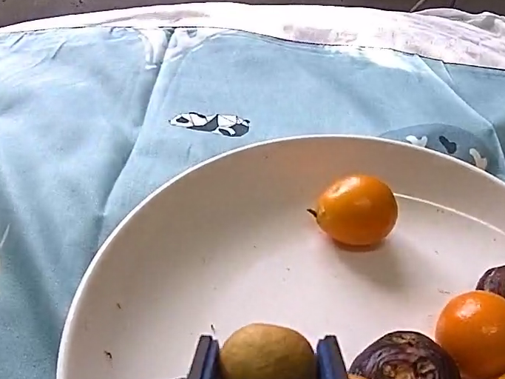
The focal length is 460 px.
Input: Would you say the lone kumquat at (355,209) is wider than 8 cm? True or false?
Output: false
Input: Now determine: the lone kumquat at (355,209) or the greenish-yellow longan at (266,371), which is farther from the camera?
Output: the lone kumquat
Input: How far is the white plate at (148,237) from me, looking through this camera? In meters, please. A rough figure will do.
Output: about 0.19 m
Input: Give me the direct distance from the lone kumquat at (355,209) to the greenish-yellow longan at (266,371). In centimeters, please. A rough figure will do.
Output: about 12 cm
